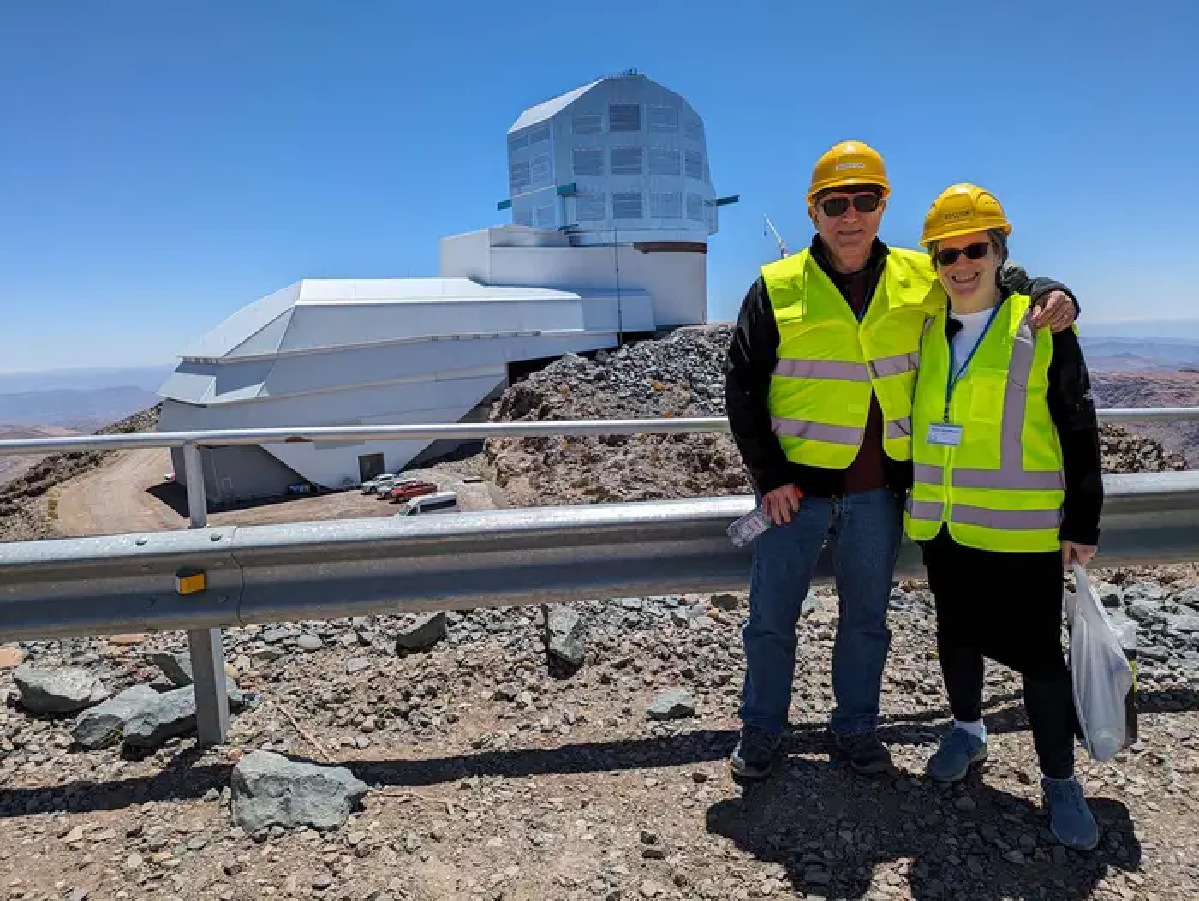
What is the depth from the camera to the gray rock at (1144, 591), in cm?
546.1
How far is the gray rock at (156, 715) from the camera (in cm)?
334.2
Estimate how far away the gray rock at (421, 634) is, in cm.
409.8
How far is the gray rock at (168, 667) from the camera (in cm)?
387.5
